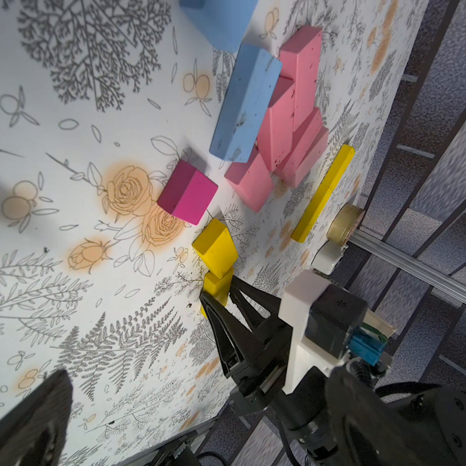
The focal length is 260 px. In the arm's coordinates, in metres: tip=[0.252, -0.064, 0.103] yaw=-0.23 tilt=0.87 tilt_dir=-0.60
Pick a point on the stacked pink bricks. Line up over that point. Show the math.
Stacked pink bricks: at (284, 129)
Going straight down, the gripper lands at: (76, 255)
Gap right in the image ≈ 0.169 m
Gap up in the image ≈ 0.017 m
Image right, in the arm's axes = (cos(yaw), sin(yaw)) = (cos(-0.23), sin(-0.23)) = (0.974, -0.228)
Image up, in the arm's axes = (-sin(yaw), cos(yaw)) = (0.228, 0.974)
Move = gap right × image right + gap up × image up = 0.169 × (0.974, -0.228) + 0.017 × (0.228, 0.974) = (0.168, -0.022) m
New position = tip + move = (0.252, -0.064) + (0.168, -0.022) = (0.420, -0.086) m
Distance to move = √(0.168² + (-0.022)²) = 0.169 m
Lined up before moving (within 0.02 m)? 0.169 ≥ 0.02, so no
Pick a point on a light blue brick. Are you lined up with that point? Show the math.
Light blue brick: at (245, 105)
Going straight down, the gripper lands at: (76, 255)
Gap right in the image ≈ 0.112 m
Gap up in the image ≈ 0.047 m
Image right, in the arm's axes = (cos(yaw), sin(yaw)) = (cos(-0.23), sin(-0.23)) = (0.974, -0.228)
Image up, in the arm's axes = (-sin(yaw), cos(yaw)) = (0.228, 0.974)
Move = gap right × image right + gap up × image up = 0.112 × (0.974, -0.228) + 0.047 × (0.228, 0.974) = (0.120, 0.020) m
New position = tip + move = (0.252, -0.064) + (0.120, 0.020) = (0.372, -0.044) m
Distance to move = √(0.120² + 0.020²) = 0.122 m
Lined up (within 0.02 m)? 0.122 ≥ 0.02, so no
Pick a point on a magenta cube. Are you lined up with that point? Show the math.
Magenta cube: at (187, 191)
Going straight down, the gripper lands at: (76, 255)
Gap right in the image ≈ 0.065 m
Gap up in the image ≈ 0.013 m
Image right, in the arm's axes = (cos(yaw), sin(yaw)) = (cos(-0.23), sin(-0.23)) = (0.974, -0.228)
Image up, in the arm's axes = (-sin(yaw), cos(yaw)) = (0.228, 0.974)
Move = gap right × image right + gap up × image up = 0.065 × (0.974, -0.228) + 0.013 × (0.228, 0.974) = (0.066, -0.002) m
New position = tip + move = (0.252, -0.064) + (0.066, -0.002) = (0.318, -0.066) m
Distance to move = √(0.066² + (-0.002)²) = 0.066 m
Lined up (within 0.02 m)? 0.066 ≥ 0.02, so no
